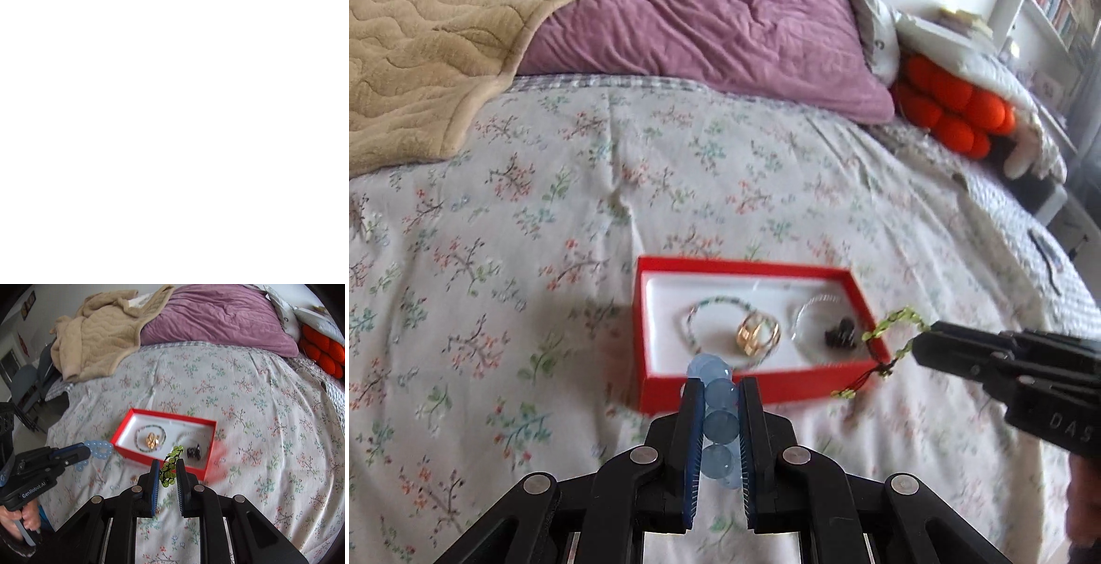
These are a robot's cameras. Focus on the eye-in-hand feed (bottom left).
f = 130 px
(1) Report the depth value at the beige blanket at (101,331).
1: 55.2 cm 2: 29.9 cm
Solution: 1
(2) Order the spot at pixel (190,525) and the purple pillow at (215,320) by distance to the camera: which is closest?
1: the spot at pixel (190,525) 2: the purple pillow at (215,320)
Solution: 1
(3) distance from camera to the spot at pixel (187,339)?
1: 7.4 cm 2: 49.7 cm 3: 26.4 cm 4: 14.0 cm
Solution: 2
(4) 10 cm — is the spot at pixel (261,400) closer than that to the camera?
1: No 2: Yes
Solution: 1
